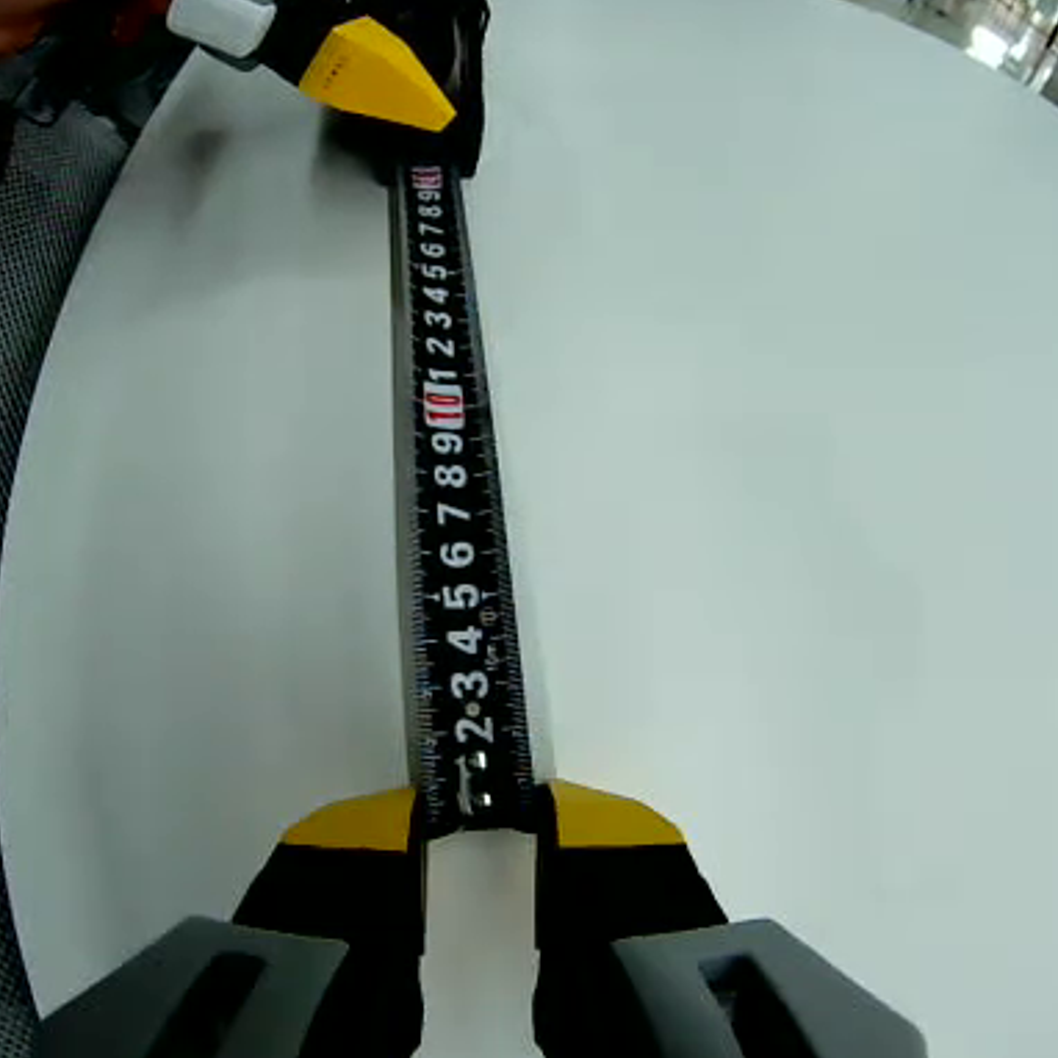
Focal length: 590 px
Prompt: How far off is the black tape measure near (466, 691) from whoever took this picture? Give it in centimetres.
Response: 12 cm

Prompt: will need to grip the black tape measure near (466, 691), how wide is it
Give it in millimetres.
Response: 21 mm

